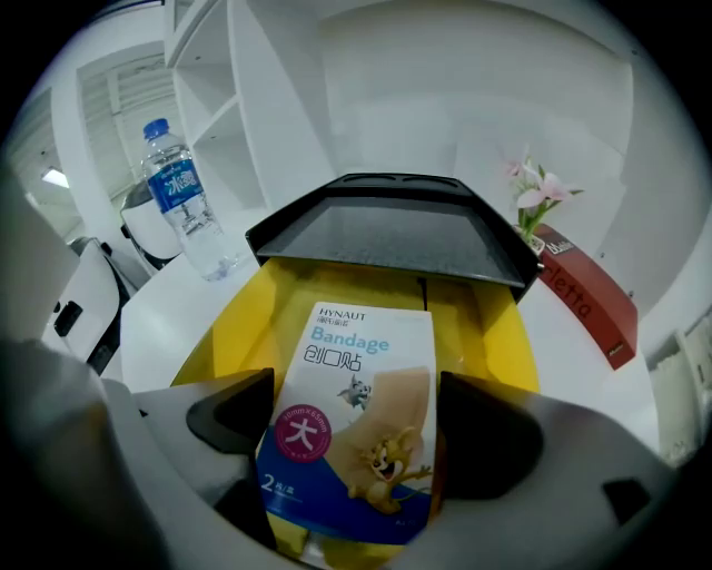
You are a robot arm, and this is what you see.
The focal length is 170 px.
How far away from the viewer does the yellow wall at (228, 323) sit? Give it in mm. Roughly is fine. Say it as you would aloud. One hundred millimetres
Please give distance of the spot at (303, 399) from the package at (333, 367). Give it in mm. Roughly is fine. Say it as you would aloud. Twenty-six millimetres
What's the range from the camera to the spot at (332, 418)? Give it in mm. Roughly is fine. Say it as you would aloud. Seventy-one millimetres
What depth would a depth sensor at the camera report for the package at (333, 367)? Give it in mm. Roughly is fine. Say it as you would aloud. Ninety-three millimetres
Checking: how far is the spot at (224, 199) from the yellow wall at (228, 323)? Give it in mm. Roughly is fine. Say it as you would aloud. Four hundred eighty-three millimetres
Does the spot at (224, 199) or the spot at (283, 234) sit farther from the camera? The spot at (224, 199)
